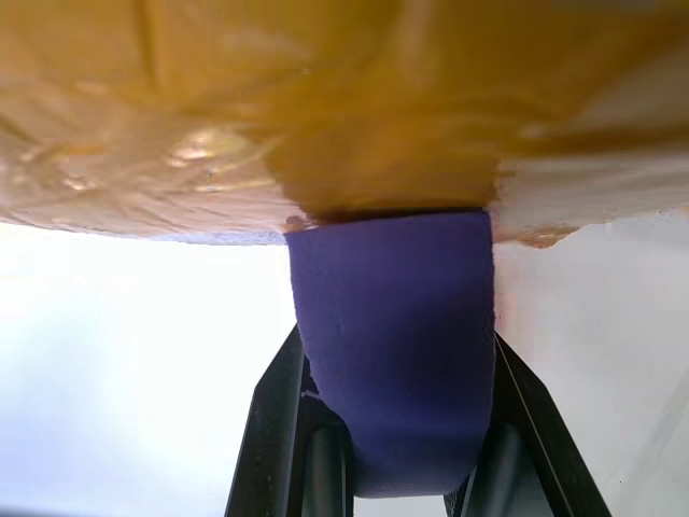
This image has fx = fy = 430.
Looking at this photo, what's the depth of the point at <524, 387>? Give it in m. 0.070 m, roughly.
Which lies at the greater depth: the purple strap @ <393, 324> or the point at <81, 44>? The purple strap @ <393, 324> is the more distant one.
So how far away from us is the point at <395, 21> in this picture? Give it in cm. It's roughly 3.1 cm from the lens.
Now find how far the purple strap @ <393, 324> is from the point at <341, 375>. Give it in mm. Looks like 11 mm.
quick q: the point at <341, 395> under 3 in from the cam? yep
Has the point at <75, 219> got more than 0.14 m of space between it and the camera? nope
